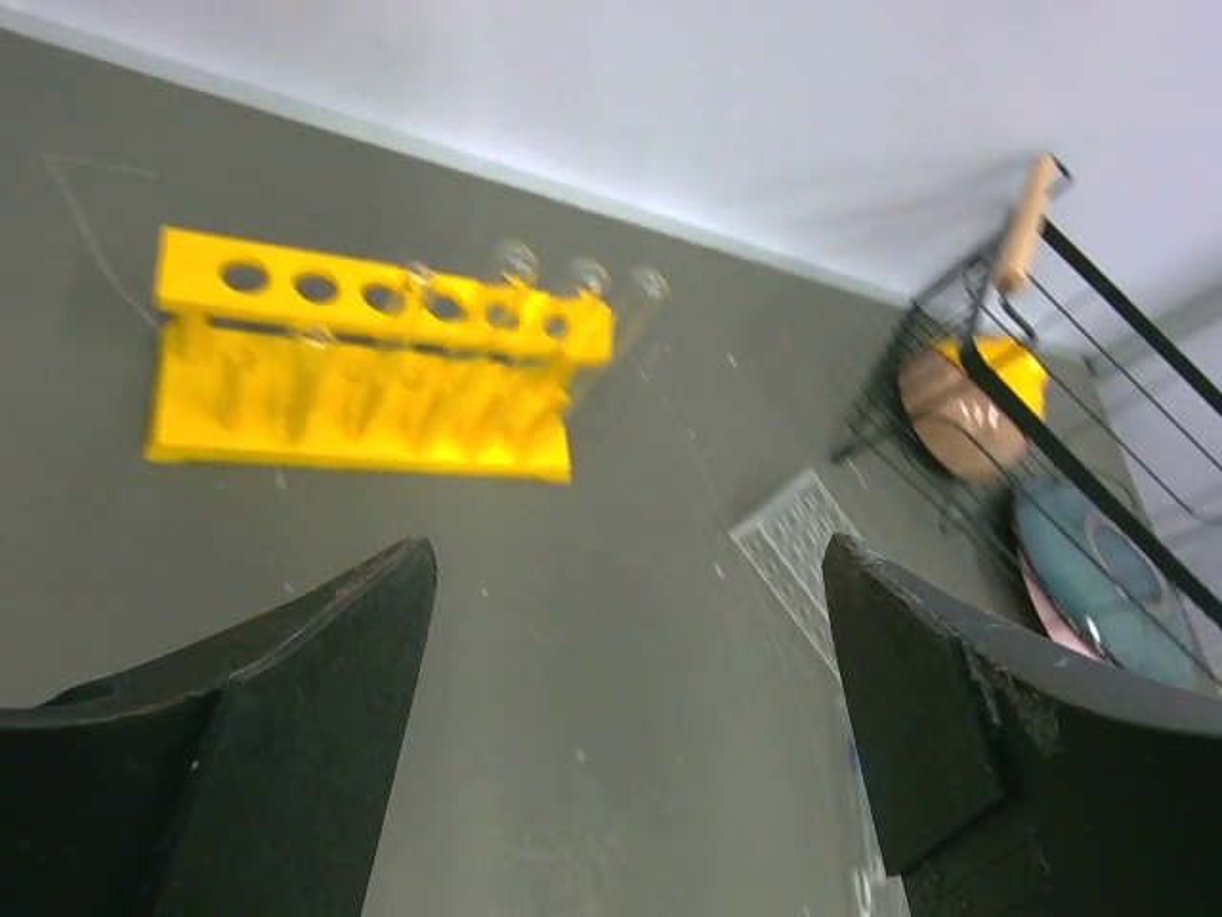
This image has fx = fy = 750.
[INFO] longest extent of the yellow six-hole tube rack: 0.222 m
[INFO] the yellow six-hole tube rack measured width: 0.116 m
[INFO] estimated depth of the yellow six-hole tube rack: 0.429 m
